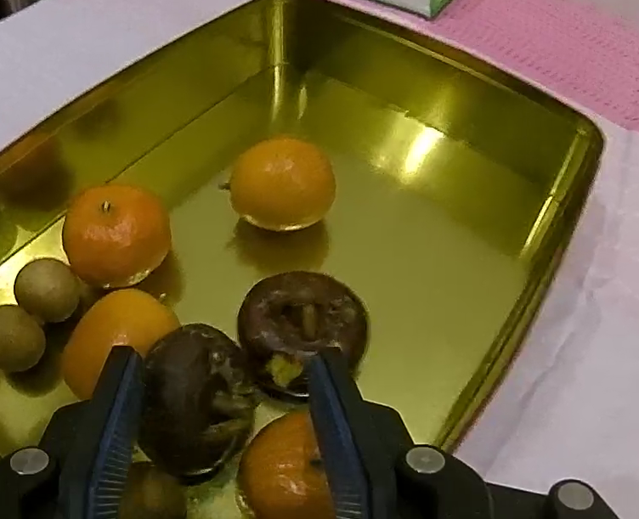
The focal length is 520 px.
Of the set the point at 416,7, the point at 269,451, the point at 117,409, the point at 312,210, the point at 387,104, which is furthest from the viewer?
the point at 416,7

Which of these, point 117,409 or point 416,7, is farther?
point 416,7

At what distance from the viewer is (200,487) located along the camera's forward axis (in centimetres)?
14.9

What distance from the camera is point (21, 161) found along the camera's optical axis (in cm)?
17.1

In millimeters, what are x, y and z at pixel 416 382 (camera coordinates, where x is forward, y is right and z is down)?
(174, 34, 42)

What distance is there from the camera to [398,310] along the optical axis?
0.191m

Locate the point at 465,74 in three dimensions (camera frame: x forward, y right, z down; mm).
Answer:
(216, 67, -80)

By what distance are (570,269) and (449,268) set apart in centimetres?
5.7

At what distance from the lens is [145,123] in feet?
0.712

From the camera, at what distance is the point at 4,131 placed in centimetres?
23.7

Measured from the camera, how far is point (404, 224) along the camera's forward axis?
0.213 m

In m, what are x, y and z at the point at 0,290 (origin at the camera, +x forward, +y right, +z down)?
(0.180, -0.125, 0.014)

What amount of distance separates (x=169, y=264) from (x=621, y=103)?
28.3cm

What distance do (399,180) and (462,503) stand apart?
17.1 centimetres

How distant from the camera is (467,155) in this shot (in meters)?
0.239

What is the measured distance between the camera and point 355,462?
0.085 metres

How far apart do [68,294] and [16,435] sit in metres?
0.054

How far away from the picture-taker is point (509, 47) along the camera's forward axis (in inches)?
12.18

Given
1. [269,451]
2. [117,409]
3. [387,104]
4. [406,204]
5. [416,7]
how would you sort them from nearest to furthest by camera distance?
[117,409]
[269,451]
[406,204]
[387,104]
[416,7]

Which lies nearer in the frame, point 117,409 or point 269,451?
point 117,409

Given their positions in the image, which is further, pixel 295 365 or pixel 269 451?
pixel 295 365

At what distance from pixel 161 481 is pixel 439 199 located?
15.7 cm

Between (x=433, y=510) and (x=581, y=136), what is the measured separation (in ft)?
0.579
